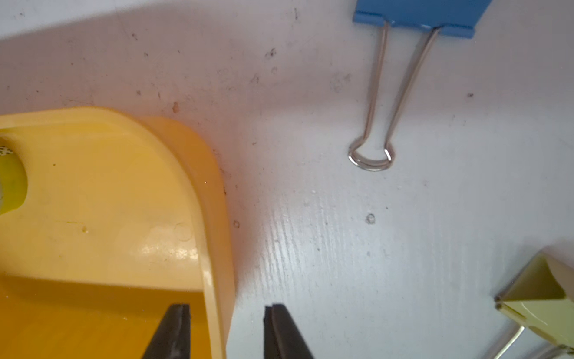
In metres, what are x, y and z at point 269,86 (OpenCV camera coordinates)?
(-0.011, -0.049, 0.161)

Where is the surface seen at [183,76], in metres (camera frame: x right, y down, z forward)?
(-0.063, -0.057, 0.162)

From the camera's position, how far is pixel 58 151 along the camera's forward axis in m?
0.181

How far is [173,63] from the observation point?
161mm

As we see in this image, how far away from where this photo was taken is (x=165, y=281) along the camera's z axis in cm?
20.1

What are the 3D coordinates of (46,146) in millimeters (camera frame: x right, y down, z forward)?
(-172, -21, 181)

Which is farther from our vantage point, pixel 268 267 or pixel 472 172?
pixel 268 267

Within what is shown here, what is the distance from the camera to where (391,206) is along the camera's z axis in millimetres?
174

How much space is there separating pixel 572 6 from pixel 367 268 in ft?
0.476

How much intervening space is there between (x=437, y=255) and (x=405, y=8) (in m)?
0.121

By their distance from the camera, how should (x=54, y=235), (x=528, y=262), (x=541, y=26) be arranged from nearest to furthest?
(x=541, y=26)
(x=528, y=262)
(x=54, y=235)

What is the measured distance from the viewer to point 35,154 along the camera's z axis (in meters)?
0.184

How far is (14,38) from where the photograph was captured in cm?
16.3

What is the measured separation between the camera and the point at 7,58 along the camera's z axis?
0.168 meters

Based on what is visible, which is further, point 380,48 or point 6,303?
point 6,303

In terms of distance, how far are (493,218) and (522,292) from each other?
0.036 m

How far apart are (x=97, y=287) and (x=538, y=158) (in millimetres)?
282

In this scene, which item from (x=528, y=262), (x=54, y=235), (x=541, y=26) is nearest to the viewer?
(x=541, y=26)

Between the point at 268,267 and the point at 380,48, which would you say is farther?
the point at 268,267

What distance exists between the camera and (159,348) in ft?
0.238

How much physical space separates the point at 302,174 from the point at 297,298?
7.7 centimetres

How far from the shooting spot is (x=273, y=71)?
15.8 centimetres

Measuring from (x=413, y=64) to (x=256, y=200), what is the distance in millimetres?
107
